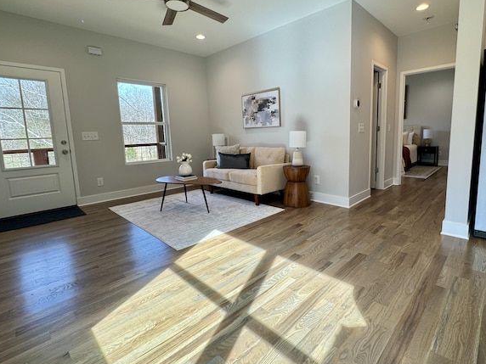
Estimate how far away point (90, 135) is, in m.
4.076
